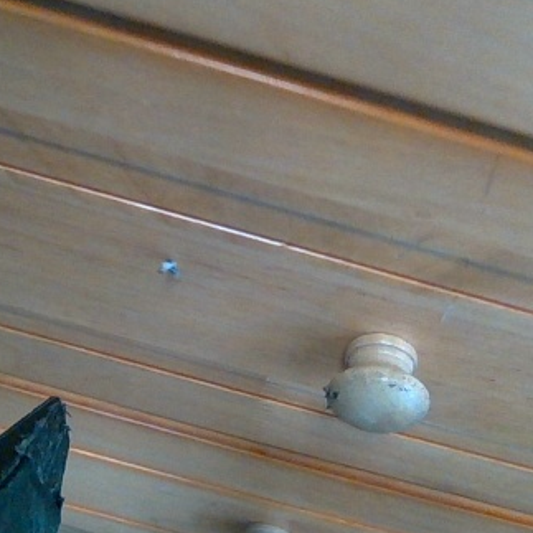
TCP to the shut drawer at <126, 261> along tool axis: 6.5 centimeters.
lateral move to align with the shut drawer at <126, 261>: 4.4 centimeters left.
